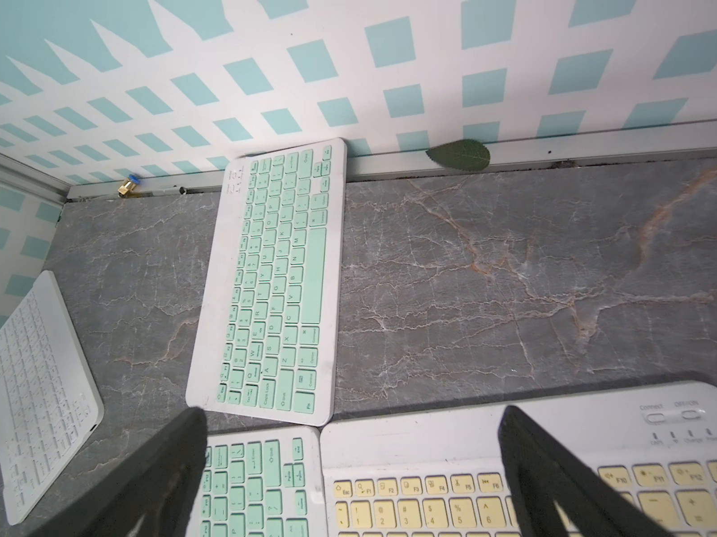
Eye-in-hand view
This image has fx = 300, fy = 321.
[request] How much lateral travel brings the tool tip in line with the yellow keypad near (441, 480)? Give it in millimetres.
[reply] 58 to the right
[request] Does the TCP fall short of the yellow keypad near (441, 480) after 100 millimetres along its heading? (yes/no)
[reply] no
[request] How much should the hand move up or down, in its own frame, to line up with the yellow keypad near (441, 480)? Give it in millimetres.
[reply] 124 down
